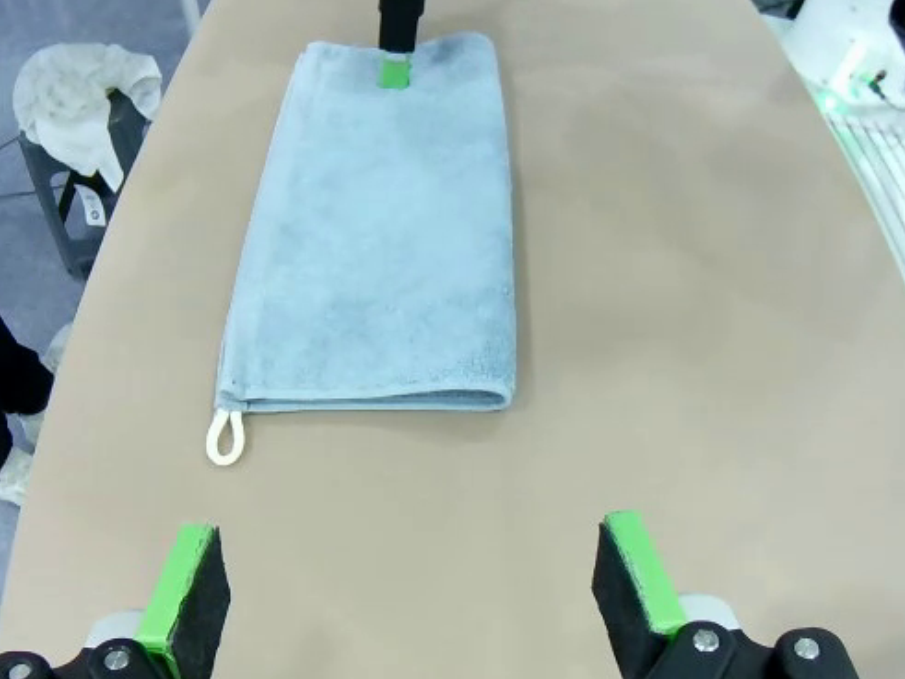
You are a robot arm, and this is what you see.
From the lens, the towel is about forty-three centimetres away.
The estimated width of the towel is eighteen centimetres.
